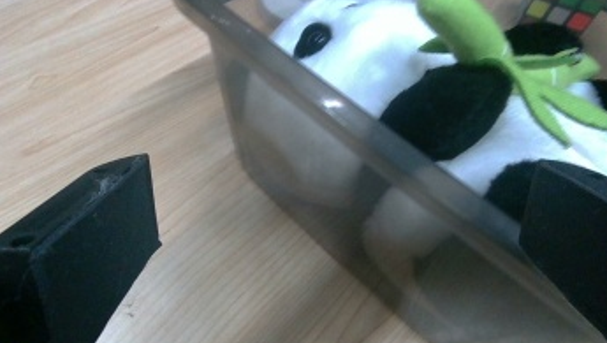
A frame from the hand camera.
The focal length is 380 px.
Q1. Need to know the nearer one: the green leaf sprig at (493,44) or the spot at pixel (521,303).
A1. Of the green leaf sprig at (493,44) and the spot at pixel (521,303), the lower depth value goes to the spot at pixel (521,303).

Q2. Camera-to-spot at pixel (488,210) range? A rough figure will do.
A2. The photo places the spot at pixel (488,210) at a depth of 104mm.

Q3. Determine whether the spot at pixel (255,275) or the spot at pixel (347,162) is closer to the camera.
A3. Looking at the spot at pixel (255,275) and the spot at pixel (347,162), the camera sits closer to the spot at pixel (347,162).

Q4. Is the spot at pixel (428,296) farther from the camera than the spot at pixel (533,141), or is it the other way around?
A4. Given the spot at pixel (428,296) and the spot at pixel (533,141), the farther one from the lens is the spot at pixel (428,296).

Q5. Distance of the spot at pixel (560,106) from the lens? A rough figure will do.
A5. The distance from the camera to the spot at pixel (560,106) is 132mm.

Q6. Roughly how far is the spot at pixel (488,210) from the green leaf sprig at (493,44) in the actual scene? A rough figure will do.
A6. Between the spot at pixel (488,210) and the green leaf sprig at (493,44), the distance is 79mm.

